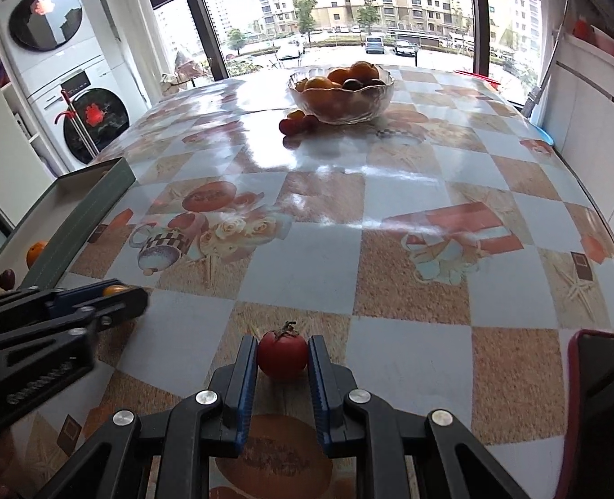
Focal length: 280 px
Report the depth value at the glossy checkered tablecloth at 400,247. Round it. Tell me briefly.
About 6 in from the camera.
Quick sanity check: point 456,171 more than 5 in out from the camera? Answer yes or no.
yes
